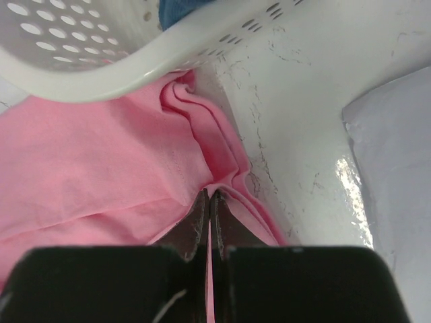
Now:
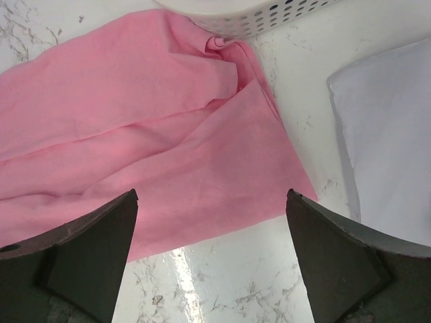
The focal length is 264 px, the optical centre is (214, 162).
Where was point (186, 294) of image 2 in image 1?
out of view
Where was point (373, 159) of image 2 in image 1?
[428, 254]
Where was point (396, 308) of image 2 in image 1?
on the gripper
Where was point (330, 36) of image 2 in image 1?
[342, 36]
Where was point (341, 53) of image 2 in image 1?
[364, 64]
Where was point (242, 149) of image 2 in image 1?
hidden
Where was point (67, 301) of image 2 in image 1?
on the gripper
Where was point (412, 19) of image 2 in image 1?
out of view
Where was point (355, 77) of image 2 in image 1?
[390, 110]
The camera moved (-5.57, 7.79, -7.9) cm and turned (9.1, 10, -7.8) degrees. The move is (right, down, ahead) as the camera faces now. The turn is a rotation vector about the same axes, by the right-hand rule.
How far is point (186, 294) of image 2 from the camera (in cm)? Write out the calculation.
Same point in image 1: out of view, so can't triangulate
Depth ≈ 24.8 cm
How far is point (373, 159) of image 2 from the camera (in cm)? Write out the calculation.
Same point in image 1: (428, 254)
Lens distortion: small
Corrected for the turn = (428, 254) rotated by (-9.1, -10, 7.8) degrees = (357, 315)
Parallax in y = 315 - 159 = 156 px
Pixels from centre = 315 - 162 = 153 px
Depth = (focal length * move down - pixels from centre * move ahead) / parallax = (264 * 7.79 - 153 * (-7.9)) / 156 = (2056.56 - (-1208.7)) / 156 = 3265.26 / 156 = 20.9 cm
